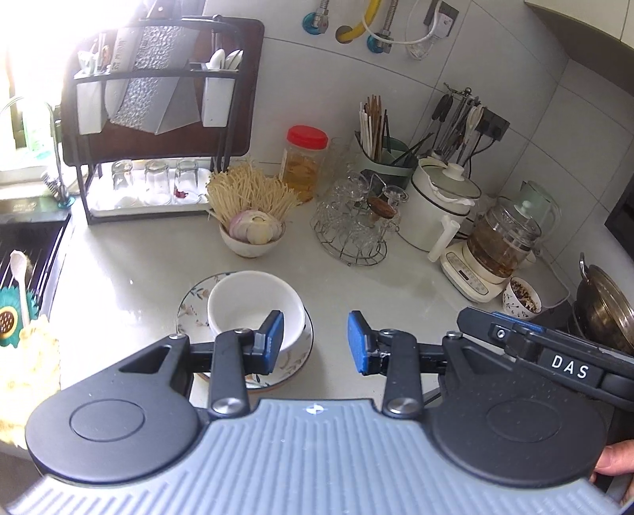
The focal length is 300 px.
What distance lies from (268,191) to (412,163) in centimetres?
42.1

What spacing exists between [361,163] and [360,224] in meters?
0.215

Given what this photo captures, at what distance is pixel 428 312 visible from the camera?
560 mm

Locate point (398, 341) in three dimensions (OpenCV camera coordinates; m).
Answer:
(0.028, 0.032, 0.096)

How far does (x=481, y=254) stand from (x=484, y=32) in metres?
0.637

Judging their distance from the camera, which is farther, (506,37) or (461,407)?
(506,37)

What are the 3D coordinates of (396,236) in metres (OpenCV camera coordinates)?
(0.199, -0.030, 0.719)

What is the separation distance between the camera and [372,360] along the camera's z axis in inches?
3.82

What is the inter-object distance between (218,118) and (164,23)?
0.199 metres

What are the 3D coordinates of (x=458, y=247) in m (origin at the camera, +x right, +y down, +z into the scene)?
(0.368, -0.003, 0.709)

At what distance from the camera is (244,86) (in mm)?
509

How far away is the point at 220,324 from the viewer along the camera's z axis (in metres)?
0.341

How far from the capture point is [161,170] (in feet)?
1.706

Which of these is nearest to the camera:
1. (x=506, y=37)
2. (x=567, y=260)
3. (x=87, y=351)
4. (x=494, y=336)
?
(x=494, y=336)

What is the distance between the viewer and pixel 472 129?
0.670 metres

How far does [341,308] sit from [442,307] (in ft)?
0.778

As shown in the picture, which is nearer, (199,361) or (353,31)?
(199,361)

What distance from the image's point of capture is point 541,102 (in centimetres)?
81.5

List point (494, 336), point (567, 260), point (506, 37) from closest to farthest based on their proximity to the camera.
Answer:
point (494, 336) < point (506, 37) < point (567, 260)

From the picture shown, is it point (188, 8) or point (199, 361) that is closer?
point (199, 361)

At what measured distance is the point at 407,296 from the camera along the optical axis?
1.884 feet

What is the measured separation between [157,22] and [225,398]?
1.551 ft

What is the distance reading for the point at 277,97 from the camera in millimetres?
594
